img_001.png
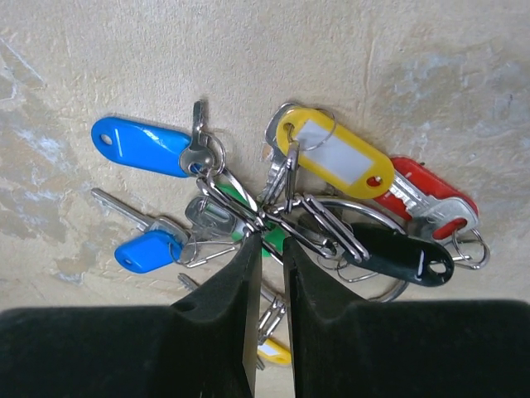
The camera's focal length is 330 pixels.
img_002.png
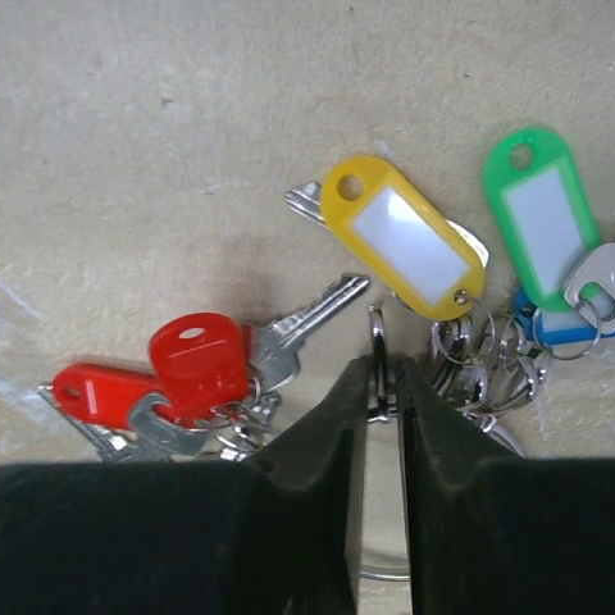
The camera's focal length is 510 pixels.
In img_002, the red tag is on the left.
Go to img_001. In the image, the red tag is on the right.
